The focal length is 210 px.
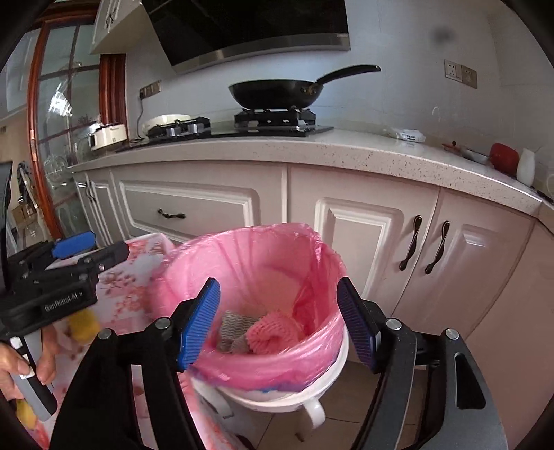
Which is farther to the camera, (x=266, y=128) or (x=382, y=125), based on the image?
(x=382, y=125)

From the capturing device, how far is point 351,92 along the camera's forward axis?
71.1cm

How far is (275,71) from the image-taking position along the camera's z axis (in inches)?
30.17

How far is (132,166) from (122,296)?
47.3 cm

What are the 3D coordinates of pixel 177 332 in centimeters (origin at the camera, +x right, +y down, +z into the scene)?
(-4.3, 4.4, 7.5)

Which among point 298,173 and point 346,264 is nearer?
point 298,173

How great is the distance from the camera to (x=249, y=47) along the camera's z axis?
667 mm

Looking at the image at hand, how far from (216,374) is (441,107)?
3.479 feet

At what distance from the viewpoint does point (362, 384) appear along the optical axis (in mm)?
610

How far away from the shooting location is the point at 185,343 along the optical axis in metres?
0.07

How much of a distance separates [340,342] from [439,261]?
31.2 centimetres

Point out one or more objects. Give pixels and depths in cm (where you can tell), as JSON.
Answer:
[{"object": "orange-and-white foam fruit net", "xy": [275, 331]}, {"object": "green wavy cloth", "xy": [234, 329]}, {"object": "black wok", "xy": [277, 92], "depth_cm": 49.8}, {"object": "white bin", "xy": [308, 398], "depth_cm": 27.8}, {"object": "countertop", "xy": [346, 147], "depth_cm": 30.7}, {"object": "pink bag", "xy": [256, 256], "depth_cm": 36.9}]

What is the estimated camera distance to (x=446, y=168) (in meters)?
0.25

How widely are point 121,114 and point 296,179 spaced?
1684 mm

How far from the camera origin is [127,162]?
528 mm

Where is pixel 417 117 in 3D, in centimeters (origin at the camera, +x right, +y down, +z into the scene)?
(56.7, -45.6, 65.0)

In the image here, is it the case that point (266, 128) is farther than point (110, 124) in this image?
No

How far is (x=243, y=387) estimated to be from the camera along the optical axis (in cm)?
18.6
